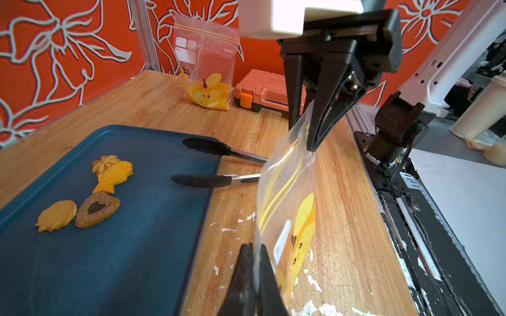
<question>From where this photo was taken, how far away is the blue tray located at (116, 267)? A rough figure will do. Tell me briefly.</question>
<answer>Around 22 cm.</answer>
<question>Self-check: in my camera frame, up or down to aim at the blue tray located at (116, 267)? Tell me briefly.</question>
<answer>Shift down.</answer>
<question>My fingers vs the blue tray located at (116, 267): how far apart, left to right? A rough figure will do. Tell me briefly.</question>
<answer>From here, 17 cm to the left.</answer>
